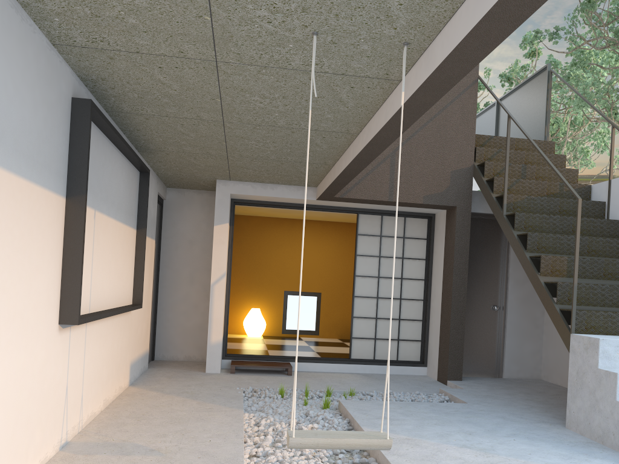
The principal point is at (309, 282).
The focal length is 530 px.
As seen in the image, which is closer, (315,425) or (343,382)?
(315,425)

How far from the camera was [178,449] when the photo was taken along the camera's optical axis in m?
3.28

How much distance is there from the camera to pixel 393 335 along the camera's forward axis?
677 cm

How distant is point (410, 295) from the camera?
6.80 metres

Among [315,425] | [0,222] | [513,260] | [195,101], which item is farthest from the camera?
[513,260]

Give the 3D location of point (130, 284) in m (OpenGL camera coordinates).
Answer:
(-1.61, -0.02, -4.80)

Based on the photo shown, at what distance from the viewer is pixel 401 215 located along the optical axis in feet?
22.2

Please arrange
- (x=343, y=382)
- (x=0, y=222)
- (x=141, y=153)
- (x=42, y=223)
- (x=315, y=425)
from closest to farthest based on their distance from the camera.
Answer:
(x=0, y=222), (x=42, y=223), (x=315, y=425), (x=141, y=153), (x=343, y=382)

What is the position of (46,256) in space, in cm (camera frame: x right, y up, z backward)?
(-136, 13, -275)

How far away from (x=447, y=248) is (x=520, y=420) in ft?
8.11

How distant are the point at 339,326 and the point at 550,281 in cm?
511

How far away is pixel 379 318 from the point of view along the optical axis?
6.73m

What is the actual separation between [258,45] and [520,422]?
339 cm

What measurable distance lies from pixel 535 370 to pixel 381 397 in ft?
7.86

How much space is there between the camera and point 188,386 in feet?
17.1

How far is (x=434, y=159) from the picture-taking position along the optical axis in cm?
602

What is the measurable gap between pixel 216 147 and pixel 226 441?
245cm

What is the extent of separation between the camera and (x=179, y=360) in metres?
6.77

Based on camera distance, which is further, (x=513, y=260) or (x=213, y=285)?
(x=513, y=260)

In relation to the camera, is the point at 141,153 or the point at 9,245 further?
the point at 141,153

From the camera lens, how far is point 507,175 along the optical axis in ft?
17.5

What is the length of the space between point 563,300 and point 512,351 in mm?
2231

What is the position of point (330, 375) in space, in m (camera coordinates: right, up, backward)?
(0.25, -1.10, -6.31)
